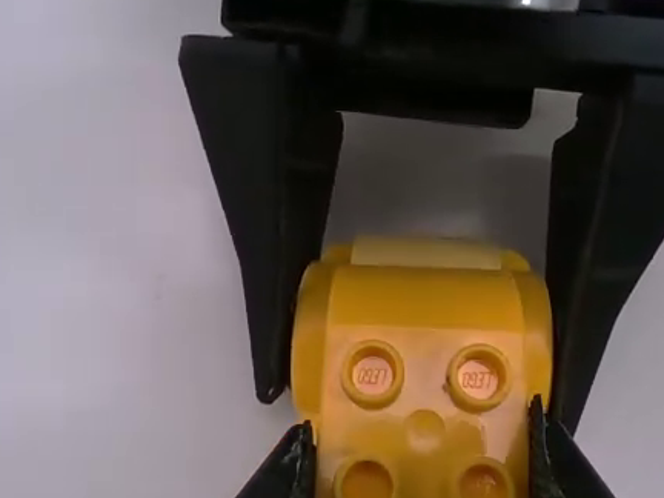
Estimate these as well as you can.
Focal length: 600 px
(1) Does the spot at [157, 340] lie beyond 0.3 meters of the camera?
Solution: Nope
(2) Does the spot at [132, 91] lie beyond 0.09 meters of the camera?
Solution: Yep
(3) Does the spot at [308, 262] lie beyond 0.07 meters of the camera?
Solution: Yep
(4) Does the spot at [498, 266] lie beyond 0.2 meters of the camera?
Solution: Nope
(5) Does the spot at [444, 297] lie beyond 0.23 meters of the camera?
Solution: Nope
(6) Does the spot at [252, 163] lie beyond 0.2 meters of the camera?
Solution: Nope
